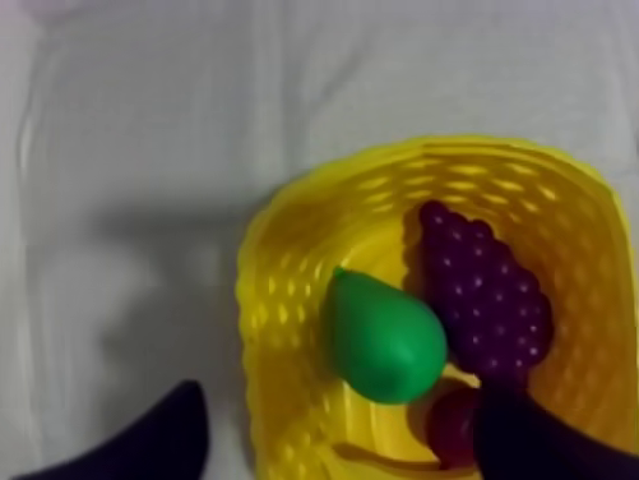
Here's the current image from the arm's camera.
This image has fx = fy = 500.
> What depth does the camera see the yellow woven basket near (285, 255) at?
Roughly 26.7 centimeters.
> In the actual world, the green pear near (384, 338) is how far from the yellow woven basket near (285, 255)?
Roughly 7.2 centimeters.
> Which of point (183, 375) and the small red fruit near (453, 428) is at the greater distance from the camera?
Point (183, 375).
